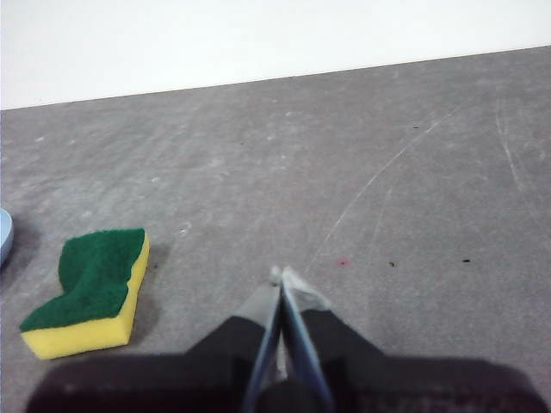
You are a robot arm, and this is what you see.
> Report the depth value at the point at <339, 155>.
45.7 cm.
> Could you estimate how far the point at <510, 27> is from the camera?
66.8 cm.
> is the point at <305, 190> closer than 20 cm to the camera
No.
